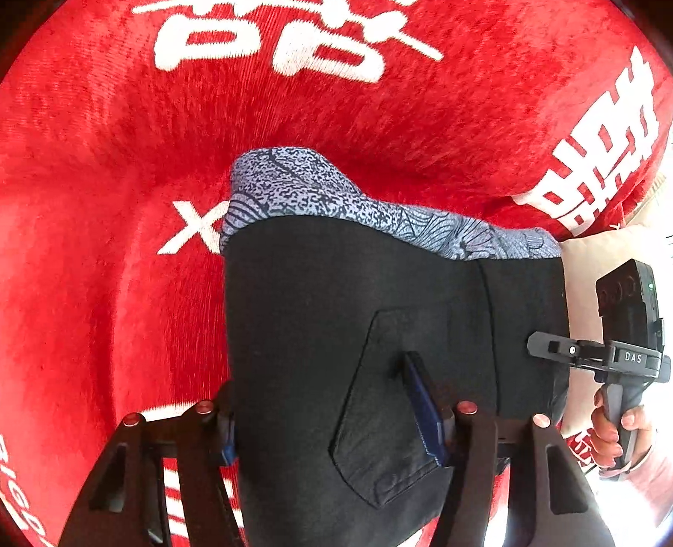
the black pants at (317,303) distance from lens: 93 millimeters
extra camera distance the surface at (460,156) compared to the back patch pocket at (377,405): 104 millimeters
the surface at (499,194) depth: 251 millimeters
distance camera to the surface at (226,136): 168 millimeters
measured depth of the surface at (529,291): 179 millimeters
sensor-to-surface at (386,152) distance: 198 millimeters
